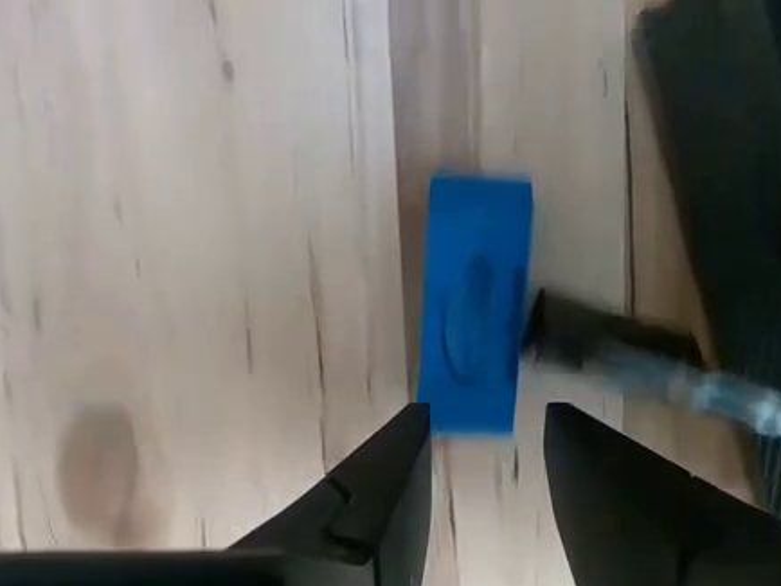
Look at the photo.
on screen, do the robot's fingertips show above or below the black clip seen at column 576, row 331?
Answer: below
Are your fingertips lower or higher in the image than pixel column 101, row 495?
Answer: higher
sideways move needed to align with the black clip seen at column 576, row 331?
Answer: right: 1.6 centimeters
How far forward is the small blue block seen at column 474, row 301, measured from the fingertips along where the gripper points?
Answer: 0.8 centimeters
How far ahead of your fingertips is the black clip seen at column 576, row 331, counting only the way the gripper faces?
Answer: 0.9 centimeters
